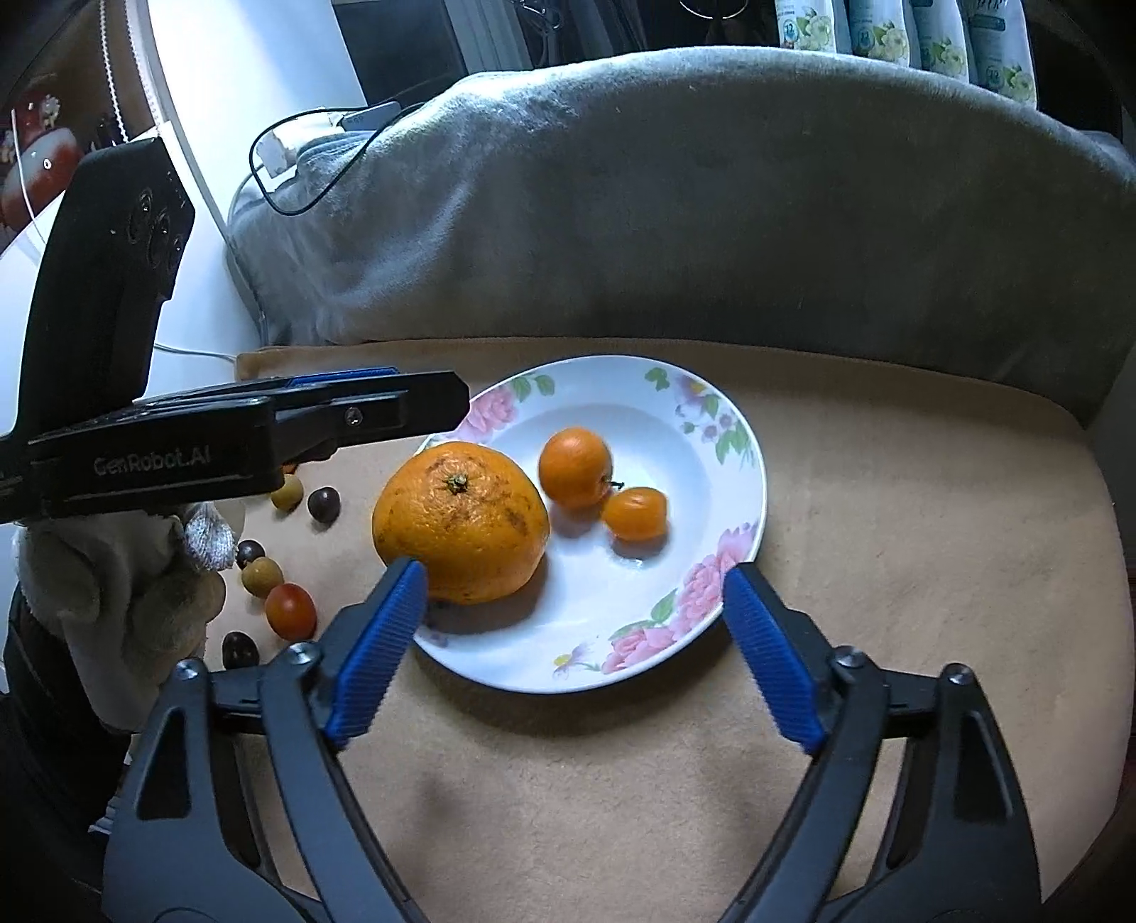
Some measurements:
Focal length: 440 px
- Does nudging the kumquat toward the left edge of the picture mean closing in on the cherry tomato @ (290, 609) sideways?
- yes
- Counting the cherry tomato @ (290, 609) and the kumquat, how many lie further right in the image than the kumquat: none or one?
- none
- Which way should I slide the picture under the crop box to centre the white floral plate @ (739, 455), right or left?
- left
